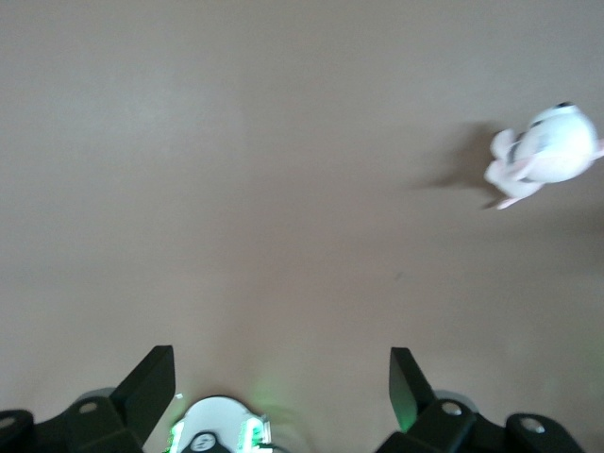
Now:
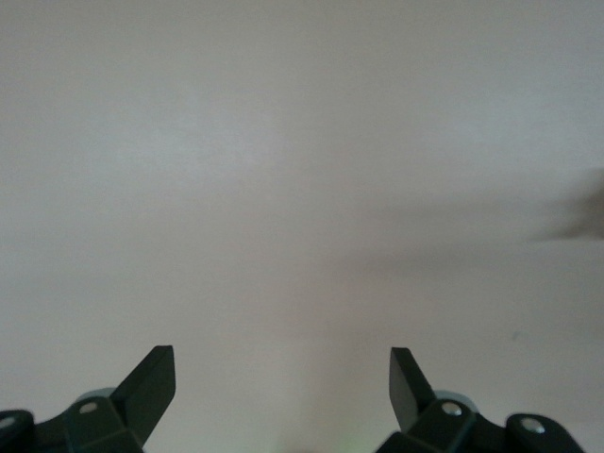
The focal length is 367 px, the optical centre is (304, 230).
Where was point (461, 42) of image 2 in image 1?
out of view
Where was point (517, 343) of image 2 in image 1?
[399, 282]
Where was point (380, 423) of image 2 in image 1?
[280, 356]
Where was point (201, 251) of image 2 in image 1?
[104, 200]
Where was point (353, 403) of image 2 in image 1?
[255, 339]
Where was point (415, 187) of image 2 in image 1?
[302, 138]
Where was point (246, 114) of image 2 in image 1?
[138, 66]
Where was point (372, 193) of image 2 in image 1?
[262, 145]
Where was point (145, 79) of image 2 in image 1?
[32, 27]
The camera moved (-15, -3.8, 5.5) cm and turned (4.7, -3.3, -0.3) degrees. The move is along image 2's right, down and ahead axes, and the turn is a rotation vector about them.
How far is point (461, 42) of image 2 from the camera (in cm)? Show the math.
Same point in image 1: out of view, so can't triangulate
Depth: about 56.8 cm
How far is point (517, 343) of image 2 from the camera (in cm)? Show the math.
Same point in image 1: (399, 282)
Lens distortion: small
With the camera's turn undone = (399, 282) rotated by (-4.7, 3.3, 0.3) degrees = (423, 315)
Shift in x = 423 - 517 = -94 px
Pixels from centre = 423 - 304 = 119 px
Depth = (focal length * move right - pixels from centre * move ahead) / shift = (367 * (-15) - 119 * 5.5) / (-94) = (-5505 - 654.5) / (-94) = -6159.5 / (-94) = 65.5 cm
